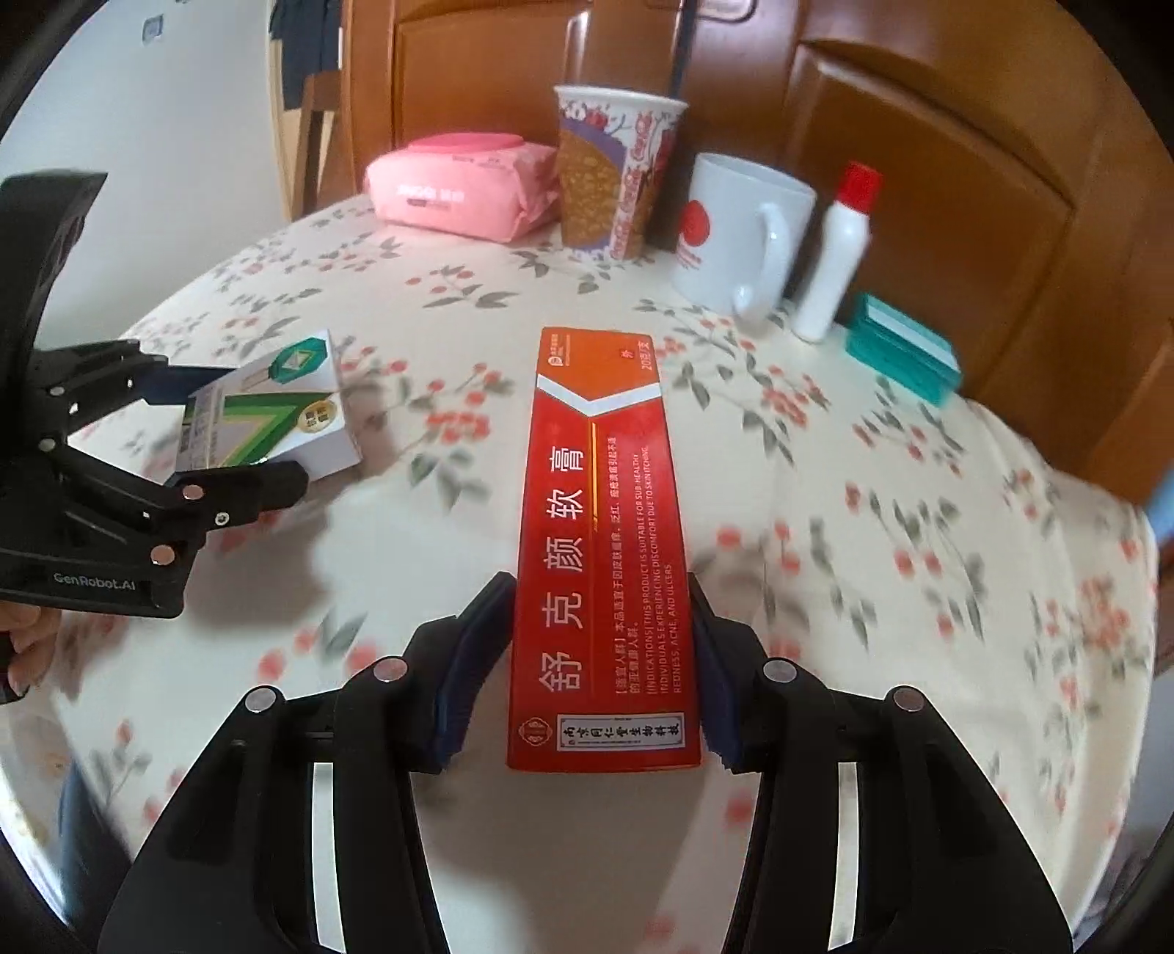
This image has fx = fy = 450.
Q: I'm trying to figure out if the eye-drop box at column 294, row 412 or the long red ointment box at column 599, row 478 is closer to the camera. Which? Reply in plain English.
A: Looks like the long red ointment box.
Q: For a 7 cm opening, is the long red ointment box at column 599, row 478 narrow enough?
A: Yes
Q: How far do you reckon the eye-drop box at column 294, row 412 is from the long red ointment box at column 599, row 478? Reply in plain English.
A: About 11.4 cm, straight-line.
